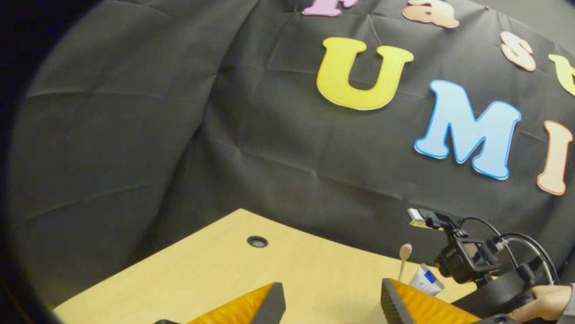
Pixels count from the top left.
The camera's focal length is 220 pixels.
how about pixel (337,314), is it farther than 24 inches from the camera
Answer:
no
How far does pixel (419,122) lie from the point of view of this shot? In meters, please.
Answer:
0.72 meters
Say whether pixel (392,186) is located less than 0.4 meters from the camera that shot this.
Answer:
no
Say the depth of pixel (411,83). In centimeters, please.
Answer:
74 centimeters
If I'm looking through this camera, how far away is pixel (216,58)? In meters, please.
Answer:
0.96 meters
